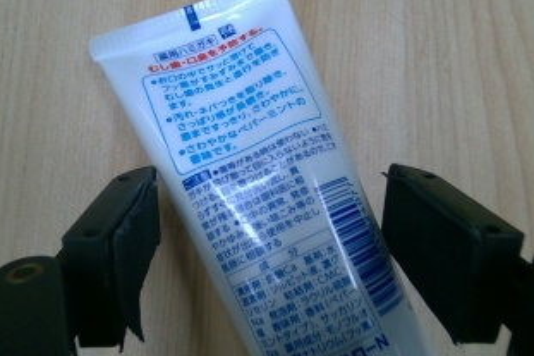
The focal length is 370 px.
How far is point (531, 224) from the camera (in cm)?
12.0
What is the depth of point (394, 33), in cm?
12.3
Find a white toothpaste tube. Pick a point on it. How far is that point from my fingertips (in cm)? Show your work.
Where the fingertips would meet: at (269, 185), depth ≈ 11.2 cm
White toothpaste tube: at (263, 171), depth ≈ 9.3 cm
Ahead = object depth − fingertip depth = 9.3 − 11.2 = -1.9 cm
Right of the fingertips ≈ -0.3 cm
Down from the fingertips ≈ -0.5 cm
Distance = √(ahead² + right² + down²) = √((-1.9)² + (-0.3)² + (-0.5)²) = 2.0 cm
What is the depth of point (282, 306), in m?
0.085
